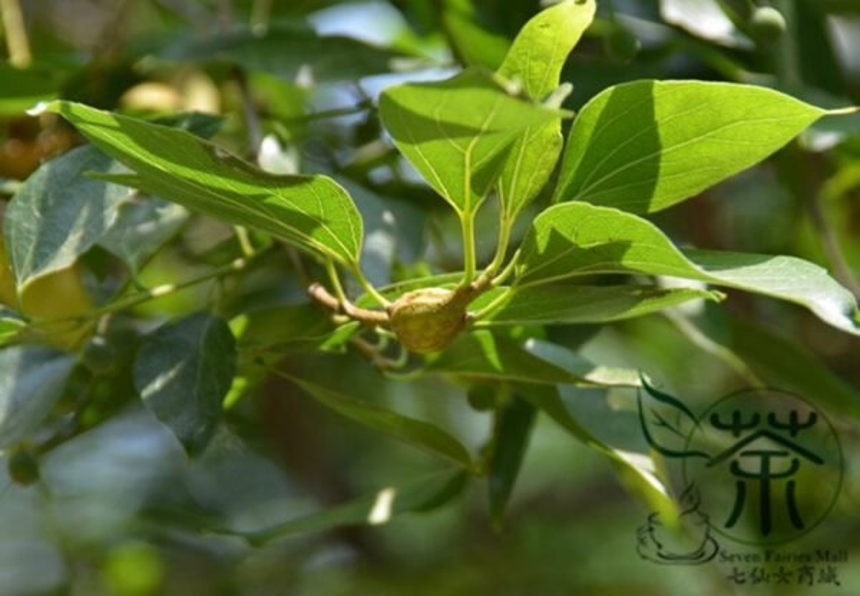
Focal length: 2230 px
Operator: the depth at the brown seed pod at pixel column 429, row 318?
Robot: 53.5 cm.
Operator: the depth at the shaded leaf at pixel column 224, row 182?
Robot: 52.8 cm.
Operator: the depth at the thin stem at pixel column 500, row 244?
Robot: 52.1 cm.
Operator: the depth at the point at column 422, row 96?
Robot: 47.5 cm.
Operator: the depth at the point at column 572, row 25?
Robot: 51.1 cm.
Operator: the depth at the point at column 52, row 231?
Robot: 59.9 cm.
